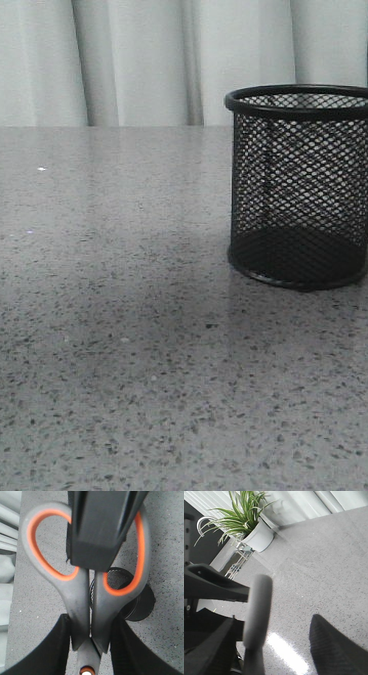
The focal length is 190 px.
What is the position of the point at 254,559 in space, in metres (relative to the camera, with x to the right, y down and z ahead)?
(-0.131, -0.143, 1.152)

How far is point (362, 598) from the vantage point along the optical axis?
0.41 meters

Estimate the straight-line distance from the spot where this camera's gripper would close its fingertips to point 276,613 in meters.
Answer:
0.51

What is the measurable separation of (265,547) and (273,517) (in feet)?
0.60

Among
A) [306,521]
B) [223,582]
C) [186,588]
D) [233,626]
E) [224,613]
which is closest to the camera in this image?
[233,626]

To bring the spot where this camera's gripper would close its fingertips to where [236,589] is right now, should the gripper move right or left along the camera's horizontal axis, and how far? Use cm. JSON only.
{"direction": "left", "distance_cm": 3.2}

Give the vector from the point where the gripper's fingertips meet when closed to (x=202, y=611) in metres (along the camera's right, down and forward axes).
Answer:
(-0.073, -0.001, 0.073)

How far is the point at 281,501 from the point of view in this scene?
3.008 ft

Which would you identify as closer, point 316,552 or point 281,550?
point 316,552

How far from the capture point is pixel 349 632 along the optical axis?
0.39 m

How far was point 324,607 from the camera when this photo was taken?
482 millimetres

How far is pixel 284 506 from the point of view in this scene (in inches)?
36.95

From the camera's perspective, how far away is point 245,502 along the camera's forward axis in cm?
100.0

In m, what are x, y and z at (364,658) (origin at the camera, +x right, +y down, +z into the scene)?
(0.032, 0.027, 0.069)

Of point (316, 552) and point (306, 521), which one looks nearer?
point (316, 552)

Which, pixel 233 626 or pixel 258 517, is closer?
pixel 233 626

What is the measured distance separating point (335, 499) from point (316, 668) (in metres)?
0.70

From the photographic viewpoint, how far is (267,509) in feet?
3.50

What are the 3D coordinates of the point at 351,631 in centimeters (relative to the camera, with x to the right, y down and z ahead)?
(15.4, 9.7, 38.8)

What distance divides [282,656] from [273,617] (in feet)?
0.50

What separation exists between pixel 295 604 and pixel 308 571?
0.13m

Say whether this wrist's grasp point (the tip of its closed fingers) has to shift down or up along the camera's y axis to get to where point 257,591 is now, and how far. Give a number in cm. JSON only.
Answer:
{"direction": "up", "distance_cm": 2.5}

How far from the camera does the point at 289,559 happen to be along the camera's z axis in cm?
79.0

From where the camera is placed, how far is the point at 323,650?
0.09m

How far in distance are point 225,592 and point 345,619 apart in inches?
13.25

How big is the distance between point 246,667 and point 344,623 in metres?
0.37

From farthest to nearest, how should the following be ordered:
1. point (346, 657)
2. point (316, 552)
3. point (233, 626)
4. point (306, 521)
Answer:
point (306, 521) > point (316, 552) > point (233, 626) > point (346, 657)
